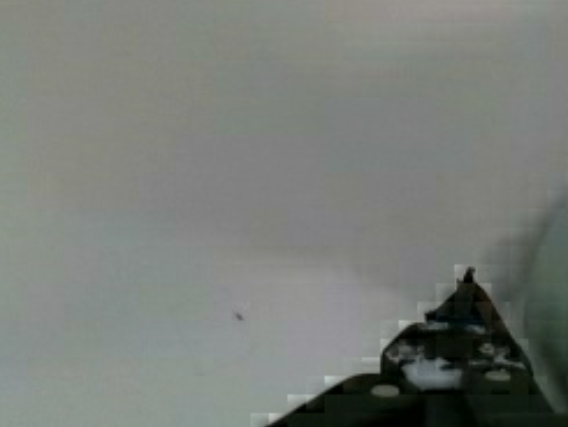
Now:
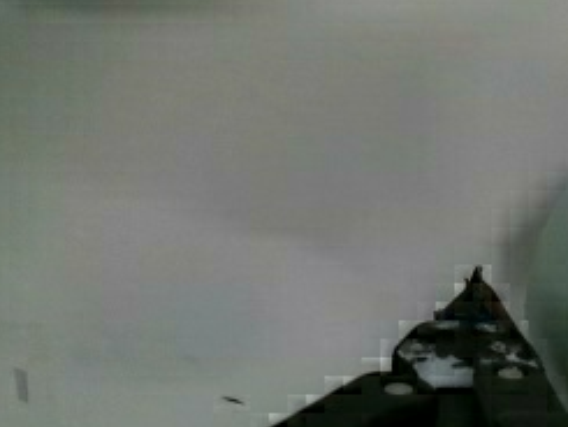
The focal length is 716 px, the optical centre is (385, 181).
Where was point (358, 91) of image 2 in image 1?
out of view
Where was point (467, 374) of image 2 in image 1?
on the gripper
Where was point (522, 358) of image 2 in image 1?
on the gripper
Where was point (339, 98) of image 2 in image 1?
out of view
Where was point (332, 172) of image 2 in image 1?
out of view
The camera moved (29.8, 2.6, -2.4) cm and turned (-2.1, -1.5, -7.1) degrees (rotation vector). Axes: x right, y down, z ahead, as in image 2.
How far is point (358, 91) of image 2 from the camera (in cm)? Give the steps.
Same point in image 1: out of view, so can't triangulate
Depth by eye ≈ 19.5 cm
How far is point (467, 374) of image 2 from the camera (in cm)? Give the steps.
Same point in image 1: it moves with the camera, so can't triangulate
Depth by eye ≈ 11.8 cm
